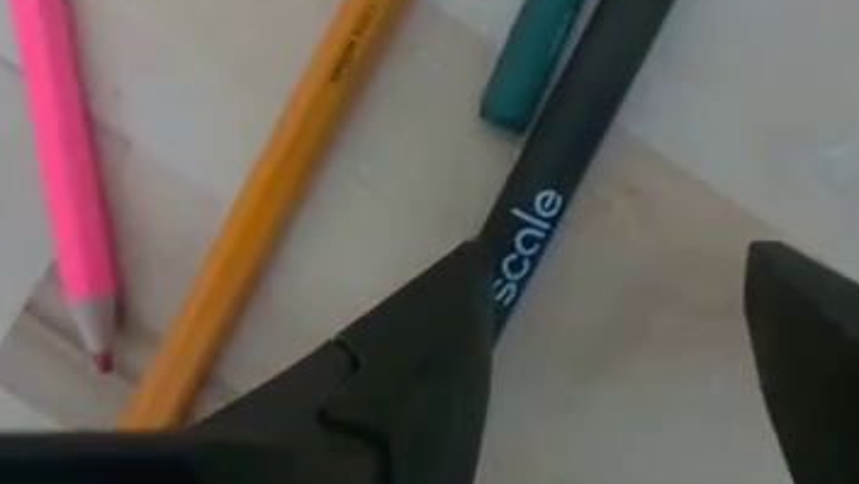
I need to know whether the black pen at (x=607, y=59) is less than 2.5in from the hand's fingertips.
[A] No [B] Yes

B

